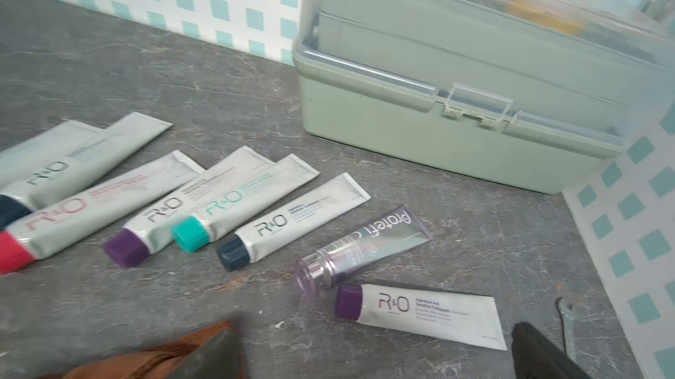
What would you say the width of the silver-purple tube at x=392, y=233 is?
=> 1.4 inches.
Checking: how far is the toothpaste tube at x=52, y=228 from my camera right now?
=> 8.7 inches.
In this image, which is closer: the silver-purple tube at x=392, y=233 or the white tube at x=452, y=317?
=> The white tube.
